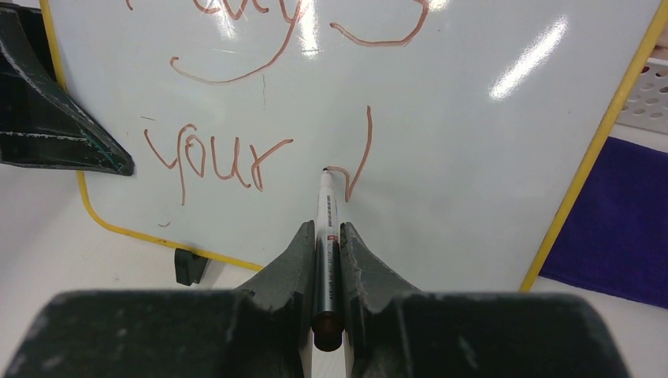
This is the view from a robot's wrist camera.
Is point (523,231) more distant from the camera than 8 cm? yes
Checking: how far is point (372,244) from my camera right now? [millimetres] 237 mm
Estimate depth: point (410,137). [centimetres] 20.2 cm
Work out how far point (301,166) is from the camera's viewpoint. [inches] 8.9 in
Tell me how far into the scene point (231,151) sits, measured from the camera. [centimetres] 23.5 cm
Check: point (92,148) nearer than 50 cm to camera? yes
